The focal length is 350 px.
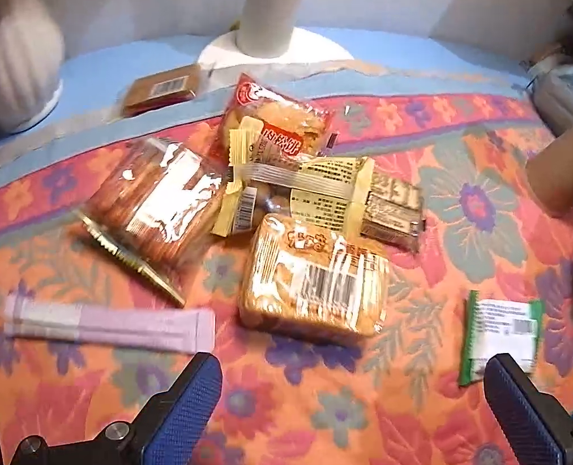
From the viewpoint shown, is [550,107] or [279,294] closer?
[279,294]

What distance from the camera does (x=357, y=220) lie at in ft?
0.711

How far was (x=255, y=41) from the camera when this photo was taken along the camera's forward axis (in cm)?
27.7

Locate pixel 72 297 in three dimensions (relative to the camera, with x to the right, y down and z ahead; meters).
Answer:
(-0.133, 0.036, 0.182)

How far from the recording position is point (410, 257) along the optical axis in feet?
0.772

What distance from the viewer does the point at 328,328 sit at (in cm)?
17.3

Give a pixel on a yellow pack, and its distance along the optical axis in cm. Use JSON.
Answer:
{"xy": [312, 188], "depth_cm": 20.1}

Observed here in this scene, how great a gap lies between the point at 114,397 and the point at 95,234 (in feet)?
0.300

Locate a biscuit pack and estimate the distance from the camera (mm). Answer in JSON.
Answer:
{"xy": [159, 205], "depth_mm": 186}

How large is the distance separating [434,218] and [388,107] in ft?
0.347

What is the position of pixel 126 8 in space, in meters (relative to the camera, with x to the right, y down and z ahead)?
(-0.166, -0.218, 0.264)

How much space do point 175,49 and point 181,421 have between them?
0.331 metres

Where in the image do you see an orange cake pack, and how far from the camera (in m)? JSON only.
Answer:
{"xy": [315, 283], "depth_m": 0.177}

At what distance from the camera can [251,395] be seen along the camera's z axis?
0.588ft

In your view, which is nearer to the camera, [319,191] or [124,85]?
[319,191]

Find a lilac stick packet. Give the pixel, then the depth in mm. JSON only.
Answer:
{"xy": [108, 328], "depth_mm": 177}

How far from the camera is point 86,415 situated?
0.154m

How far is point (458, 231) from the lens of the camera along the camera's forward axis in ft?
0.836

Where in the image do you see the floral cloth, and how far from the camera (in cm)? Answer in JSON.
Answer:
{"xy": [346, 455], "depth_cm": 17.0}

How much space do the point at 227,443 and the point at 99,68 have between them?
0.333 metres

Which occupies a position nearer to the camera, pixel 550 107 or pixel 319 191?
pixel 319 191

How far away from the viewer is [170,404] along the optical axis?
83 millimetres

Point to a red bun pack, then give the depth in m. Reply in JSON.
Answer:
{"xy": [276, 123], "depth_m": 0.219}
